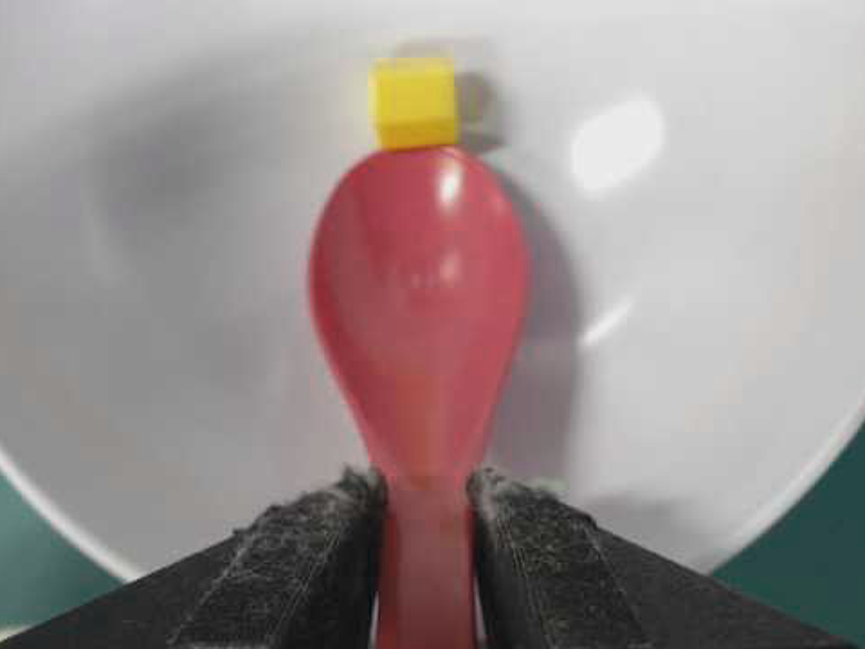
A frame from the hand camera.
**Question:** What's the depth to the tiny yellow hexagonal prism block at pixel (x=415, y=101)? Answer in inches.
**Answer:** 8 inches

